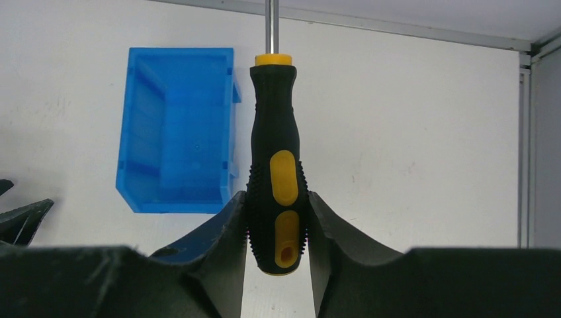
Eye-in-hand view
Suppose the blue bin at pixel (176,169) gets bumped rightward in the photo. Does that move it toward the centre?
yes
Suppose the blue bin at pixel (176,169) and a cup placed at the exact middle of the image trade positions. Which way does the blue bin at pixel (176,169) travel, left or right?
right
